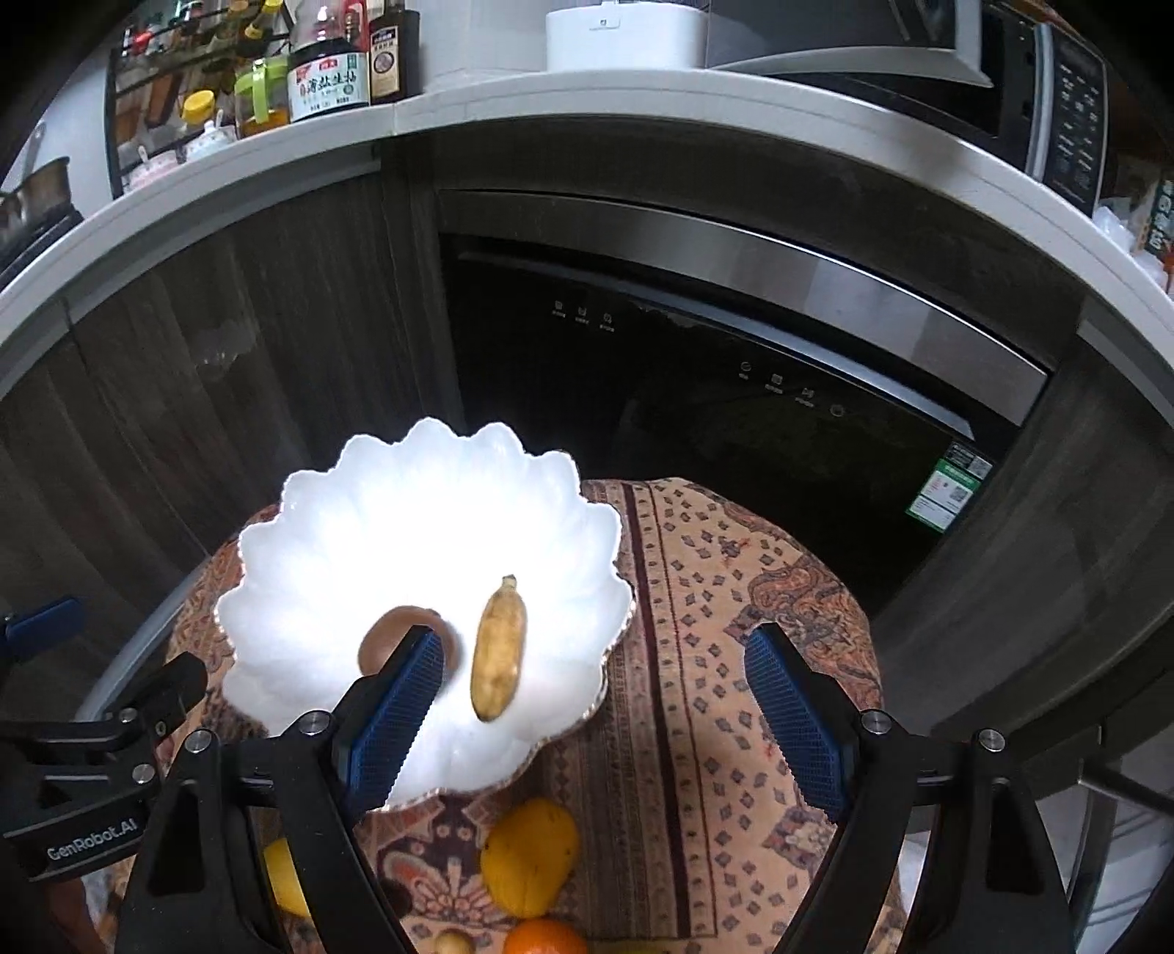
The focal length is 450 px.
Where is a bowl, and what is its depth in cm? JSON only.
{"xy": [425, 518], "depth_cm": 34.6}
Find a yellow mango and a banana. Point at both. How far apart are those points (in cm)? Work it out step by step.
Yellow mango: pixel (532, 849), depth ≈ 18.5 cm
Banana: pixel (503, 617), depth ≈ 28.0 cm
Difference in the image plane ≈ 11.1 cm
Depth difference = 28.0 − 18.5 = 9.5 cm
Straight-line distance = √(difference in the image plane² + depth difference²) = √(11.1² + 9.5²) = 14.6 cm
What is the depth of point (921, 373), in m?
0.259
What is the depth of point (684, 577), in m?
0.340
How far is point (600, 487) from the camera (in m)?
0.403
